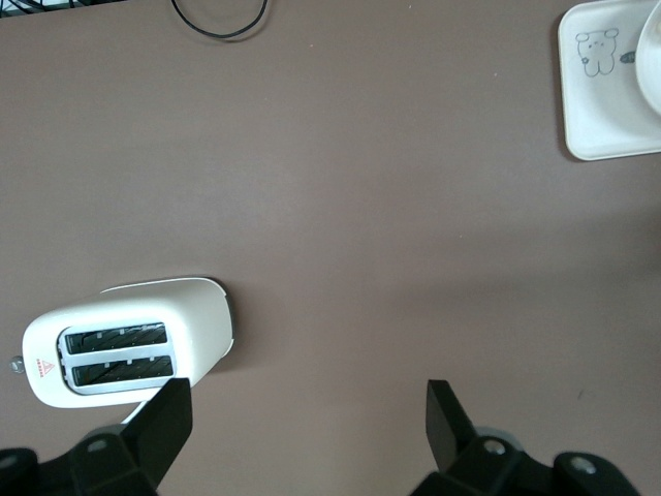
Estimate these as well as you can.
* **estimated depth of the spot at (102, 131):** 61.6 cm.
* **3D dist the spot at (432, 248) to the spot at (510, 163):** 17.1 cm.
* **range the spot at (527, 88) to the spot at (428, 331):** 39.2 cm.
